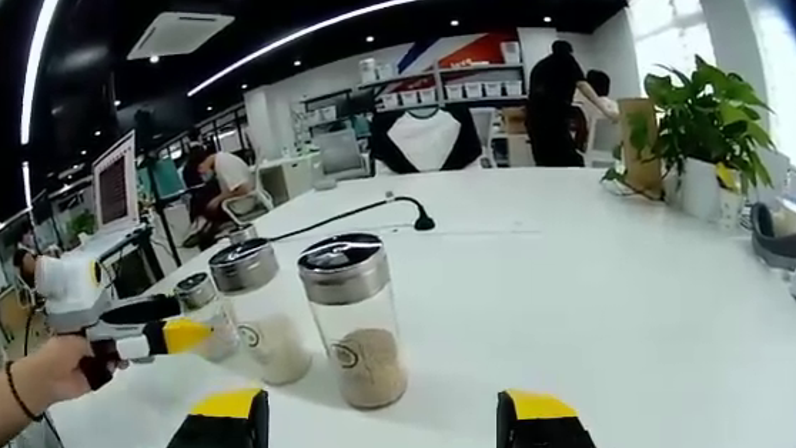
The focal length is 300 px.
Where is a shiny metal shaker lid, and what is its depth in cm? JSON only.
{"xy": [345, 267], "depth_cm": 15.8}
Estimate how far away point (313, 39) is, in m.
4.142
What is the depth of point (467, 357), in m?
0.239
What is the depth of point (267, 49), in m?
3.332
